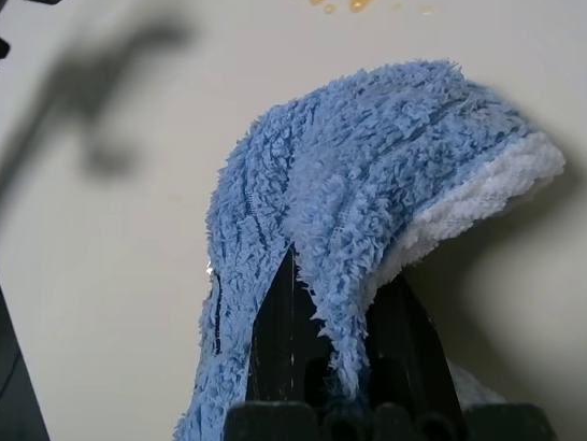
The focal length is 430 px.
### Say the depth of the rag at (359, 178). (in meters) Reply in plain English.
The estimated depth of the rag at (359, 178) from the camera is 0.092 meters.

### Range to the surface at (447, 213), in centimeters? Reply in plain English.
The depth of the surface at (447, 213) is 9.2 centimeters.

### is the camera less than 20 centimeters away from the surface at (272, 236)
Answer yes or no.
Yes

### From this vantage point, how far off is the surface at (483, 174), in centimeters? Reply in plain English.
The surface at (483, 174) lies at roughly 9.0 centimeters from the camera.

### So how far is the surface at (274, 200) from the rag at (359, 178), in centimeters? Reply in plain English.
As the crow flies, the surface at (274, 200) to the rag at (359, 178) is 2.9 centimeters.

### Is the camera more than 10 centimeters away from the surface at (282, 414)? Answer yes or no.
No

